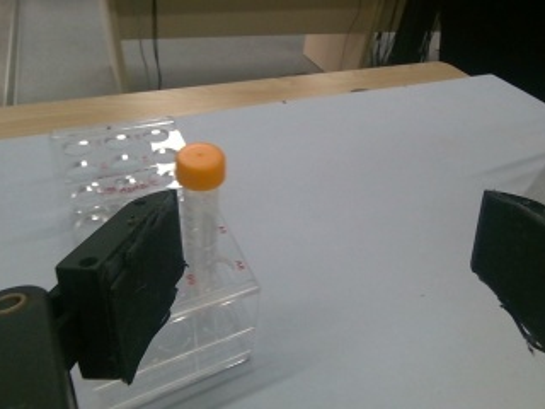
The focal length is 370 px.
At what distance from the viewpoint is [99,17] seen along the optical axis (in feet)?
8.032

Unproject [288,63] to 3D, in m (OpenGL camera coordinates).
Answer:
(0.099, 0.841, -2.210)

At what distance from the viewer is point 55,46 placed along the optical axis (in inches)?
81.04

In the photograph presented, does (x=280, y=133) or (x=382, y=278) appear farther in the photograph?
(x=280, y=133)

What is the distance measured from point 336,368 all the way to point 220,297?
9.8 cm

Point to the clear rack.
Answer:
(210, 321)

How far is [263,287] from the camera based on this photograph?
25.6 centimetres

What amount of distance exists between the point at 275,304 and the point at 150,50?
160.5cm

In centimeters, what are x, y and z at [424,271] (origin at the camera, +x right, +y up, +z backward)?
(11.8, -5.2, -28.0)

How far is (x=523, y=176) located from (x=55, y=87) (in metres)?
1.916

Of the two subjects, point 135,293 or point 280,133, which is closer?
point 135,293

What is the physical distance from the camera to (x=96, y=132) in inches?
9.78

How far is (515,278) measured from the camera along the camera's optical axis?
3.24 inches

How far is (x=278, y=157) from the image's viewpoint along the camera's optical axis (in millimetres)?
369

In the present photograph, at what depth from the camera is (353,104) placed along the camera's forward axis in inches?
18.45

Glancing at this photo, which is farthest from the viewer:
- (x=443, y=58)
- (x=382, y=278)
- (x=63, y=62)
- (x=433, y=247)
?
(x=63, y=62)

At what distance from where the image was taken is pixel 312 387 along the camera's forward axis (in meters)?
0.210

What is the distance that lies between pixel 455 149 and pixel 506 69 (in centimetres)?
98.6
